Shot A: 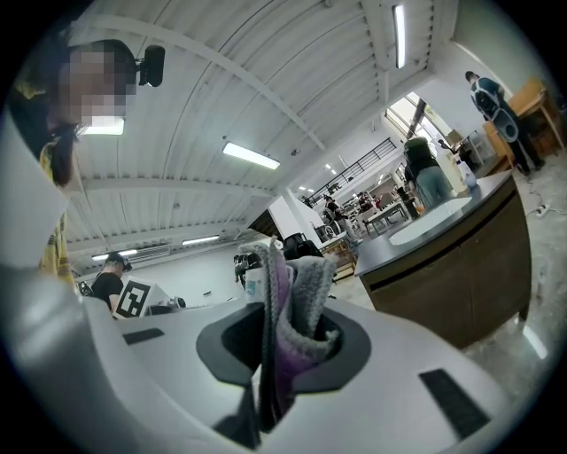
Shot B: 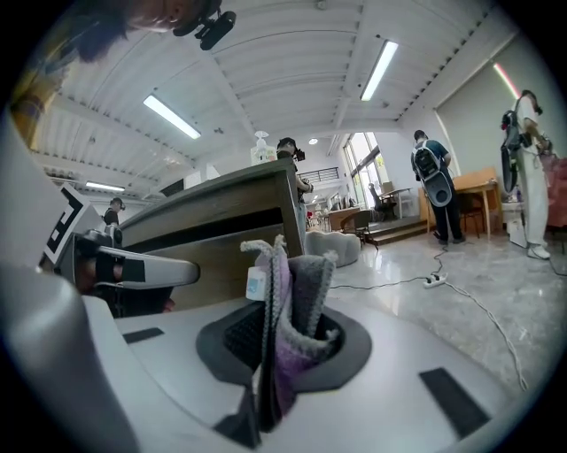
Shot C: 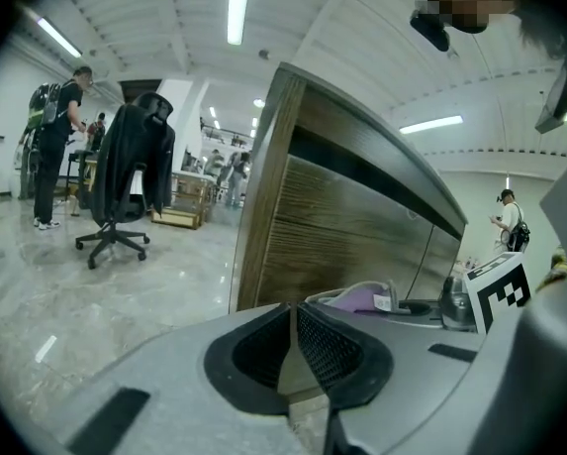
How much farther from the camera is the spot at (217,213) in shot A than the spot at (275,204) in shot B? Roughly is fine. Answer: 3.3 meters
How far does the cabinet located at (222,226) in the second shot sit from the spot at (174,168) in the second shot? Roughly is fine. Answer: About 4.4 meters
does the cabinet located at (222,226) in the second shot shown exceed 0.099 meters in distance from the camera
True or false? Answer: True
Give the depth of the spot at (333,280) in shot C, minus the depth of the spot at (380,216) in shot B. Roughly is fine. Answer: -2.9 meters
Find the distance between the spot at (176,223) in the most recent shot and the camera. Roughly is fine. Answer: About 1.9 meters
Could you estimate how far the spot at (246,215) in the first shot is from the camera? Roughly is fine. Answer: About 4.5 meters
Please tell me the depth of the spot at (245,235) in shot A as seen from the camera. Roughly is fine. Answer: About 5.4 meters
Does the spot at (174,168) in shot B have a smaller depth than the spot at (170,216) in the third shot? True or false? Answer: False
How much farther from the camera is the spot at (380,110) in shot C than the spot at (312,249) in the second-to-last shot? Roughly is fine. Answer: 0.4 meters
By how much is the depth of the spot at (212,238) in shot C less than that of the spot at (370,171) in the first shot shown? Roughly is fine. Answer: 3.2 meters
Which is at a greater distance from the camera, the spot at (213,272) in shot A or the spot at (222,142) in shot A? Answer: The spot at (213,272) in shot A
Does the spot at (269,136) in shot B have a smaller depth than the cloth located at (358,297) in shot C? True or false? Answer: False
